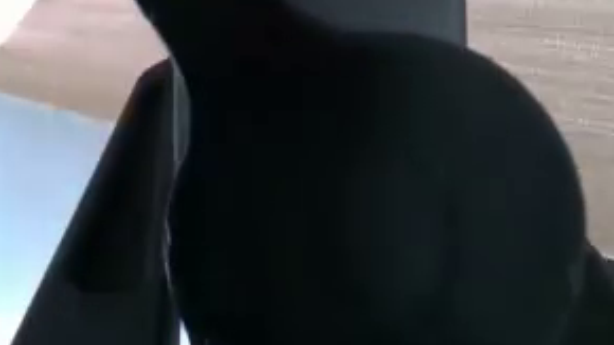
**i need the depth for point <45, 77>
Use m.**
About 0.56 m.

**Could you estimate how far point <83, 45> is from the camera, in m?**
Point <83, 45> sits about 0.54 m away.

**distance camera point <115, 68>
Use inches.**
20 in, roughly.

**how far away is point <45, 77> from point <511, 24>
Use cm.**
Just about 38 cm.

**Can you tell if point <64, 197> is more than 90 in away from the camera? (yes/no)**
no

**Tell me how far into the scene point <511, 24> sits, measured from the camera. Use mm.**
The camera is 374 mm from point <511, 24>.

